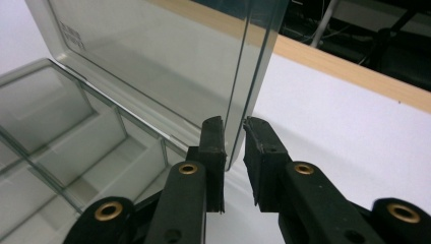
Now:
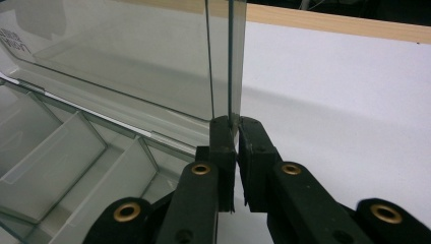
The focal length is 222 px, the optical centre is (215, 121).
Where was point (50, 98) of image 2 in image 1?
[90, 87]
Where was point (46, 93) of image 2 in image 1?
[87, 82]
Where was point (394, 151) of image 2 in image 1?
[357, 189]
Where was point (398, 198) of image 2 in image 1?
hidden
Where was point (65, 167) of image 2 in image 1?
[94, 148]
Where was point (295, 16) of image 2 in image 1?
[305, 52]
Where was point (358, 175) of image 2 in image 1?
hidden
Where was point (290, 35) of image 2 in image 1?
[296, 70]
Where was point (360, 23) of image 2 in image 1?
[359, 71]
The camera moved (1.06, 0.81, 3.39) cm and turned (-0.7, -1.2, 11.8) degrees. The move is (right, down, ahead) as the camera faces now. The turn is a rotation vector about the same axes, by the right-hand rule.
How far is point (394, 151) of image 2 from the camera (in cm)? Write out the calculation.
Match in image 1: (357, 189)
Lens distortion: small
Corrected for the turn = (357, 189) rotated by (0.7, 1.2, -11.8) degrees = (374, 156)
Parallax in x = 374 − 394 = -20 px
Pixels from centre = 374 − 215 = 159 px
Depth = (focal length × move right − pixels from centre × move ahead) / parallax = (222 × 1.06 − 159 × 3.39) / (-20) = (235.32 − 539.01) / (-20) = -303.69 / (-20) = 15.2 cm
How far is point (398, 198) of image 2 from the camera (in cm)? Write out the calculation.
Match in image 1: hidden, so can't triangulate
Estimated depth ≈ 13.1 cm
